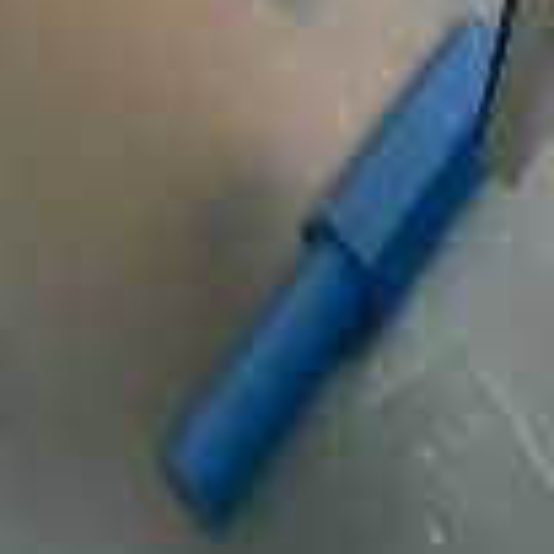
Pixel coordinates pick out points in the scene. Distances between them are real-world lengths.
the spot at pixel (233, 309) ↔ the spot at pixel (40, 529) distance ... 4.9 cm
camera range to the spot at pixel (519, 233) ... 19.0 cm
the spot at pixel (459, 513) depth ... 17.0 cm
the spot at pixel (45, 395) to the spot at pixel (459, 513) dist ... 8.3 cm
